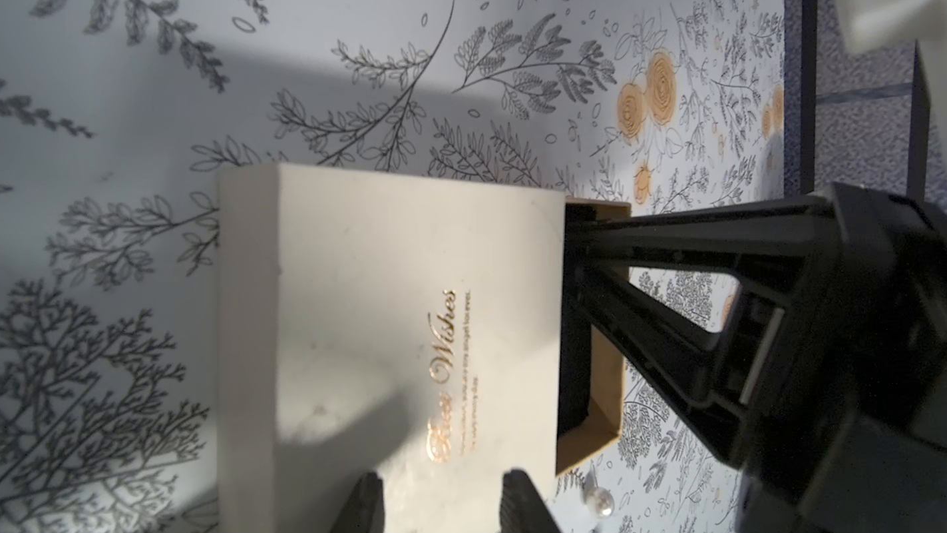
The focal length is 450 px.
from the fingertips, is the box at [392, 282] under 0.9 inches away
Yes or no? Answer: no
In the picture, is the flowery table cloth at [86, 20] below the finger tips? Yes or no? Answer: no
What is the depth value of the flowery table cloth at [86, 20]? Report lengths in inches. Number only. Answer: 3.5
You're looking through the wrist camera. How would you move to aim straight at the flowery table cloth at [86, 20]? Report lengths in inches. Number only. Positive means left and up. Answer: (2.7, 3.3)
